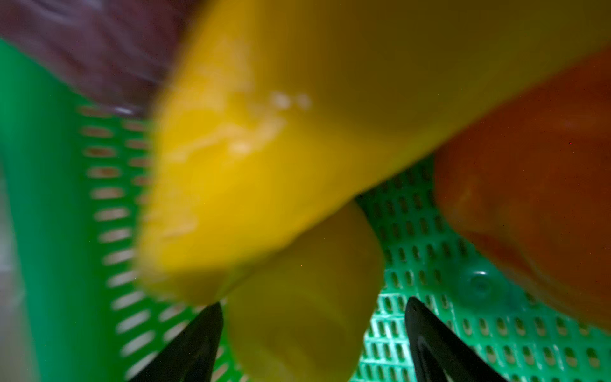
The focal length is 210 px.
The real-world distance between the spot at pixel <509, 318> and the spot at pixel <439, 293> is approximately 2.8 centimeters.
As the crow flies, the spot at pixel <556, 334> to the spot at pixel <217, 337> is 13.9 centimeters.
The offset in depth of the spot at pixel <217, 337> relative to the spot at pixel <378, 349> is -3.8 centimeters.
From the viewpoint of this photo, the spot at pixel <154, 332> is 8.2 centimeters away.
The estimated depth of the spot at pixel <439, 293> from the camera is 10.6 centimeters.
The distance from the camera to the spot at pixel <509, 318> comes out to 9.6 centimeters.
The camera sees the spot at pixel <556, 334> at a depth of 9.0 centimeters.
